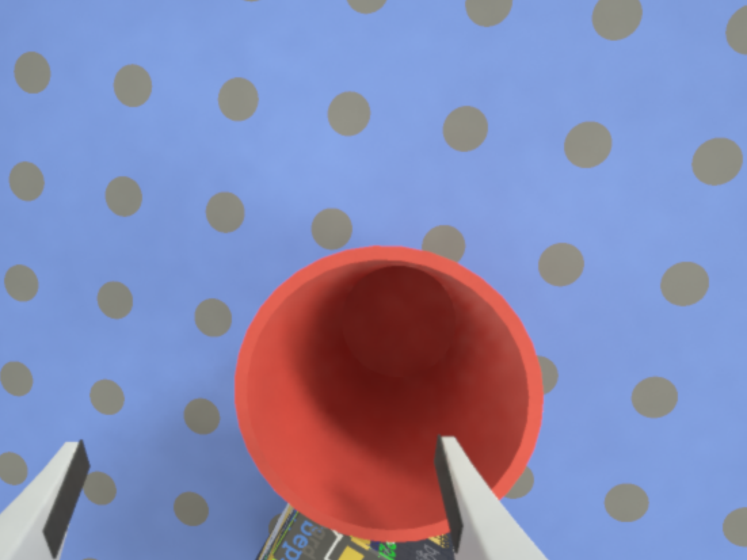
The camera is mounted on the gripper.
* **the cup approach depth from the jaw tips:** 7.7 centimeters
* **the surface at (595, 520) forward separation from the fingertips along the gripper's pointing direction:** 5.9 centimeters
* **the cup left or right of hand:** right
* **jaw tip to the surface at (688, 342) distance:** 16.9 centimeters
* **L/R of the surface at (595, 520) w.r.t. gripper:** right
